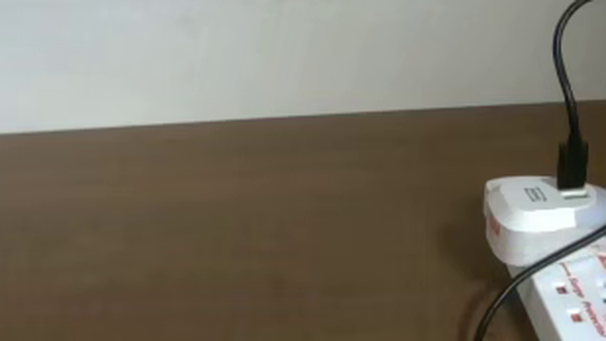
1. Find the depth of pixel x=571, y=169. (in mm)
The depth is 357 millimetres.
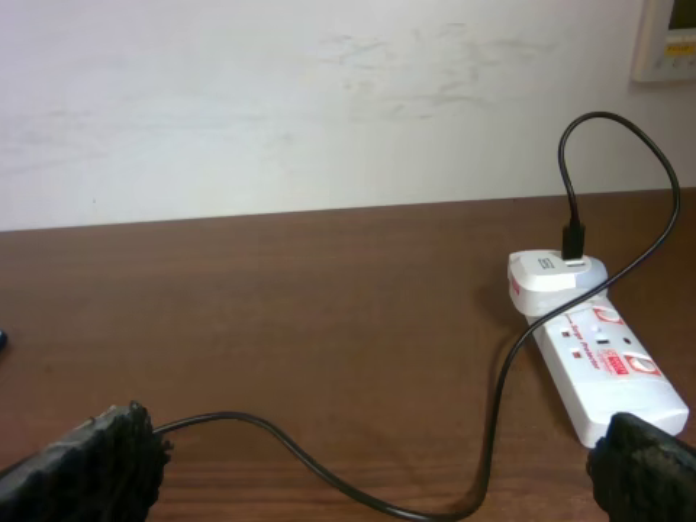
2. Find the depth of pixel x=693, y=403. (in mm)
The depth is 294 millimetres.
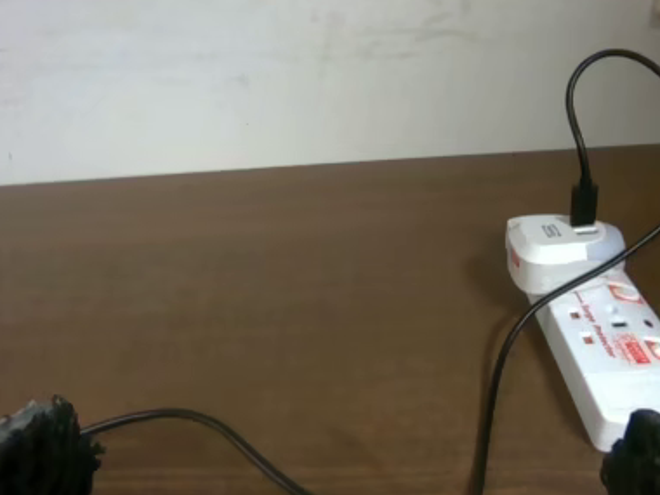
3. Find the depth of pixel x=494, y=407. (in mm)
The depth is 314 millimetres.
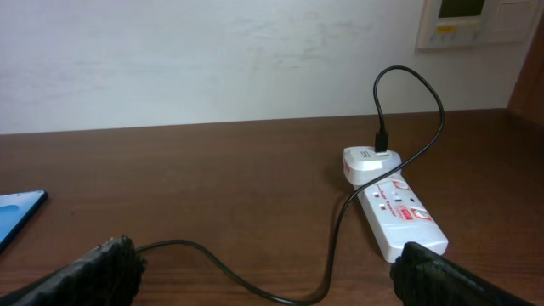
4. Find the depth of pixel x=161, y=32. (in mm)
The depth is 534 millimetres.
